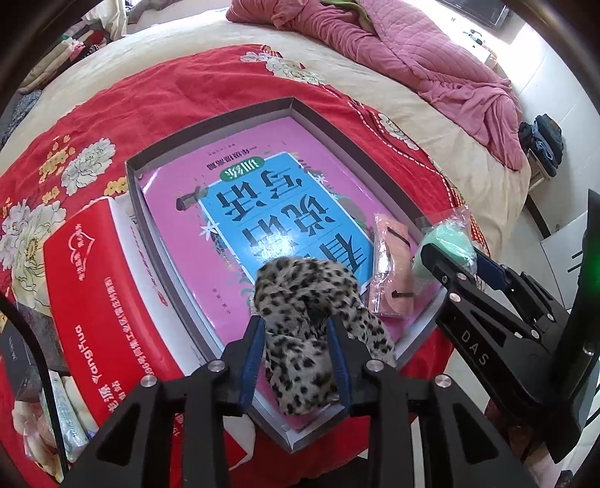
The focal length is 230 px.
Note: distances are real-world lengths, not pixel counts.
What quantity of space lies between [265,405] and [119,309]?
0.401ft

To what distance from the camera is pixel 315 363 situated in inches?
4.64

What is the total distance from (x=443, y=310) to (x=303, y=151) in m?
0.223

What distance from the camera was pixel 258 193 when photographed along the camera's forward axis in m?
0.215

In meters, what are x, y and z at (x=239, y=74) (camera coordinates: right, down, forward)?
(-0.098, -0.315, 0.280)

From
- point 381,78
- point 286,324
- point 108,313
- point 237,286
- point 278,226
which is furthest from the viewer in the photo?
point 381,78

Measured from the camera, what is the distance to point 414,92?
41.9cm

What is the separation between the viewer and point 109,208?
10.8 cm

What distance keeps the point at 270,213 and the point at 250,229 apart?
24 mm

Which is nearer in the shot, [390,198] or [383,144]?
[390,198]

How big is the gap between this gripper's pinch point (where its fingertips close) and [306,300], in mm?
17

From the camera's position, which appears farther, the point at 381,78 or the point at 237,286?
the point at 381,78

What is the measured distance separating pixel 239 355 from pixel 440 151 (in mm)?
421

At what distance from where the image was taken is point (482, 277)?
0.145m

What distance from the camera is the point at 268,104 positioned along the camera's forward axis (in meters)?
0.239

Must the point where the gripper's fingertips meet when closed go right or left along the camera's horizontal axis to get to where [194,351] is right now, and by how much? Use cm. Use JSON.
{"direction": "left", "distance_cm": 6.1}

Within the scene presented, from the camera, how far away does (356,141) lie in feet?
0.857

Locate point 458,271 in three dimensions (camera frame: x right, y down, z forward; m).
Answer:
(0.106, 0.006, 0.125)

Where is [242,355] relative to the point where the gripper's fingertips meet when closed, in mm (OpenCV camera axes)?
(-22, 2, -45)

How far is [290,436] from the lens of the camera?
0.439 feet

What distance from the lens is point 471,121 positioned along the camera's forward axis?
39.5 cm

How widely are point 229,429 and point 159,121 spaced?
1.200 ft

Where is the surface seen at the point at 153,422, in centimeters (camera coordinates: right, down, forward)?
(-4.5, 5.0, 4.8)

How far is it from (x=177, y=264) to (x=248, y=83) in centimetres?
30.3

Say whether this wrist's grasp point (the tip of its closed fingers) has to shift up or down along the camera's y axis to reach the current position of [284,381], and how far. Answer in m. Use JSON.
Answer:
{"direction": "down", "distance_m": 0.032}

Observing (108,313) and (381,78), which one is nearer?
(108,313)

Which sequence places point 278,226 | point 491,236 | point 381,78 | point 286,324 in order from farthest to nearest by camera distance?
point 381,78 > point 491,236 > point 278,226 > point 286,324
